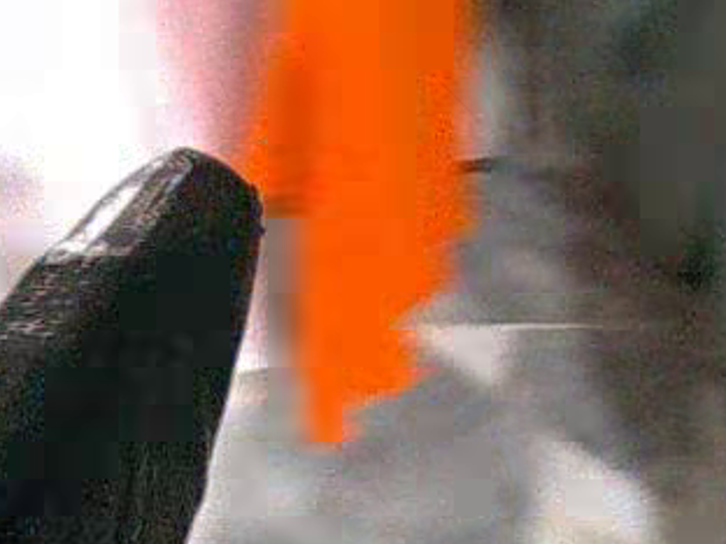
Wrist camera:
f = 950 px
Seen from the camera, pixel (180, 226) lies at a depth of 83 millimeters.
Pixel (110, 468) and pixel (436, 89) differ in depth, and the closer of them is pixel (110, 468).
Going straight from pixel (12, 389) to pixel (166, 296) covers 15 millimeters.
